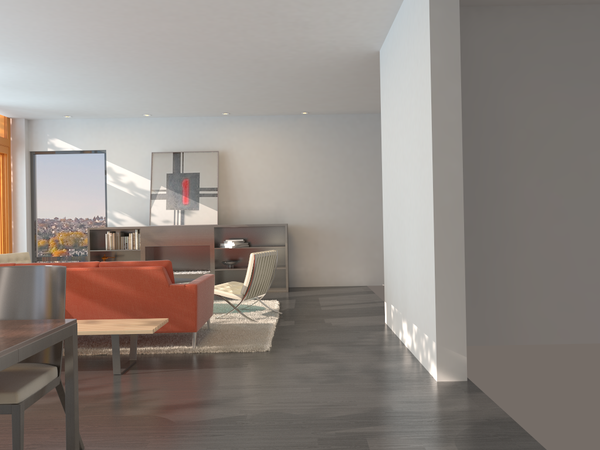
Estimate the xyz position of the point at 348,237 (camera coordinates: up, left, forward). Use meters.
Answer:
(-0.31, -0.89, 9.50)

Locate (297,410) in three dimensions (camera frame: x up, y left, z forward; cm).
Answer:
(-118, 2, 323)

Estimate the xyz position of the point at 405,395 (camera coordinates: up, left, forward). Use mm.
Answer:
(-1170, -704, 3480)

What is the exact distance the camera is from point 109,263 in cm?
472

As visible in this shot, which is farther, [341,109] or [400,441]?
[341,109]

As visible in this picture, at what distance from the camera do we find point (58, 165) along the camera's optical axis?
9.56 m

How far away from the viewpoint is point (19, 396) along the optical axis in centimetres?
221

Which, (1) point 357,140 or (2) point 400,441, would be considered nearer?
(2) point 400,441

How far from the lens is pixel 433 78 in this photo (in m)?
3.77

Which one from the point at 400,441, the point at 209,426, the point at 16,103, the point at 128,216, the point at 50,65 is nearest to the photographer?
the point at 400,441

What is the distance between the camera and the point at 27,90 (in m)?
7.46

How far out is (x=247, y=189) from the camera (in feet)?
31.2

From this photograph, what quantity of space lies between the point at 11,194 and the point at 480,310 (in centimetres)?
829

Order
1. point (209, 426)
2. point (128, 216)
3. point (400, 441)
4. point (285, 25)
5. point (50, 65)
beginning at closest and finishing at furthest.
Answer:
point (400, 441)
point (209, 426)
point (285, 25)
point (50, 65)
point (128, 216)

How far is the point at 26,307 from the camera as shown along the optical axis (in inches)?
108

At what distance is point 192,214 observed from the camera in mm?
9150

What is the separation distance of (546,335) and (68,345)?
4.13 metres

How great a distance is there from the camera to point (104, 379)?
3.97m

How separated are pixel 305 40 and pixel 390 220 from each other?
215 cm

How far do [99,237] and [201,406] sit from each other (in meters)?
6.65

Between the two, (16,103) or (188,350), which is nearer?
(188,350)

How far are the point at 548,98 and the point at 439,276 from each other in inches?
89.3

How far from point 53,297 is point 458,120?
2892 millimetres
